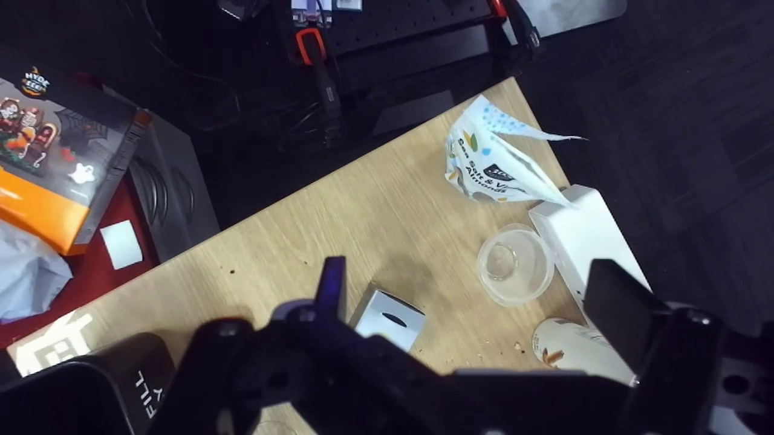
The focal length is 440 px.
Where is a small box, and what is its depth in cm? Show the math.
Position in the image: (385, 316)
Opposite edges: (358, 305), (416, 336)
Size in the image = √((416 − 358)² + (336 − 305)²) = 66 px
Physical size ≈ 7.5 cm
Depth = focal length × physical size / size in the image = 440 × 7.5 / 66 = 50.0 cm
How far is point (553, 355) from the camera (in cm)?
56.7
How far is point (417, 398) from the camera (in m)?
0.080
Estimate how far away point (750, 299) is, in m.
1.617
